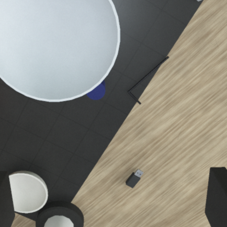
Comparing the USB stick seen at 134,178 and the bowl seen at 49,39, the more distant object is the USB stick.
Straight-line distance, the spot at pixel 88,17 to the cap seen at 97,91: 10.9 cm.
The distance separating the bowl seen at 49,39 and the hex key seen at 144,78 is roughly 15.5 cm.
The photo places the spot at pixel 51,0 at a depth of 44.3 cm.
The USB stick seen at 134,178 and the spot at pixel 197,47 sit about 24.6 cm from each other.
